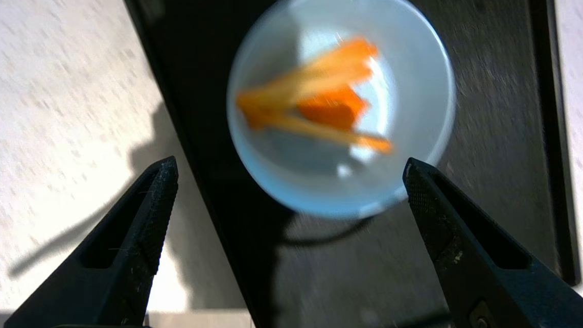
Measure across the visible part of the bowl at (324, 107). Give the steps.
Actual size ≈ 12.6 cm
Edges: (227, 107), (455, 107)
Size in pixels = 455 − 227 = 228 px
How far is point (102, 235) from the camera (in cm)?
8.8
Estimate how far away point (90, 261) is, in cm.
8.3
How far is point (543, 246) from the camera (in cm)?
26.2
